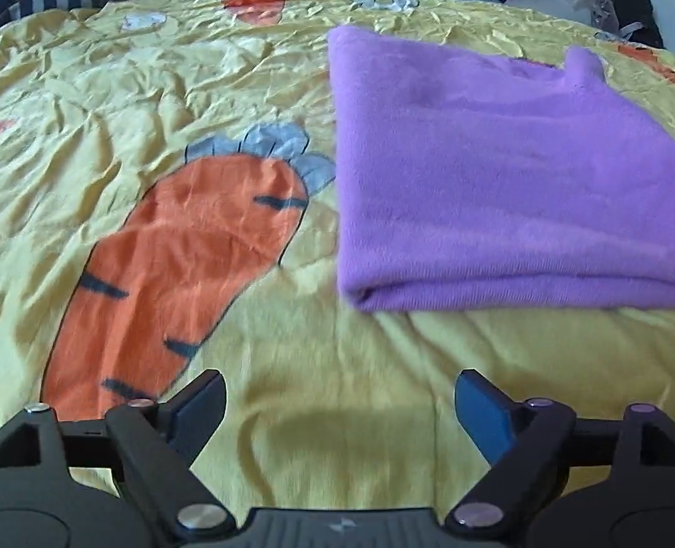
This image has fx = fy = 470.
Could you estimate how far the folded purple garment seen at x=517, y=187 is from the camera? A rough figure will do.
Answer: Around 22 cm
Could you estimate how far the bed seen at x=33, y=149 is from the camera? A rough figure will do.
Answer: Around 27 cm
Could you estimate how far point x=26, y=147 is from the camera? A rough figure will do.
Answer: Around 28 cm
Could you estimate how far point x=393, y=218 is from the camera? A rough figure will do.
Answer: Around 20 cm
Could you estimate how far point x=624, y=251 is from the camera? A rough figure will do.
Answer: Around 20 cm
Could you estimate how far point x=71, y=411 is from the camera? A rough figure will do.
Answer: Around 15 cm
